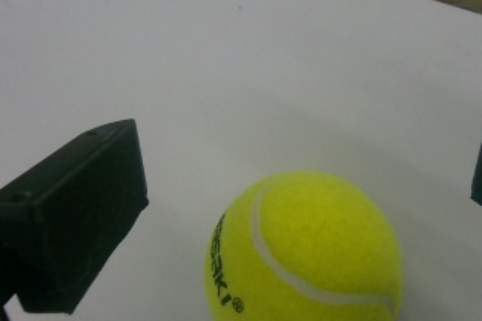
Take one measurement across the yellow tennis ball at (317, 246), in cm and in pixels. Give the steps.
Physical span ≈ 5.8 cm
Edge pixels: (209, 246), (398, 246)
Span in the image = 398 - 209 = 189 px
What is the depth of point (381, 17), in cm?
19.9
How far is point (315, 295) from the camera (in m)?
0.085
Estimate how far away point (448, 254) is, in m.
0.141
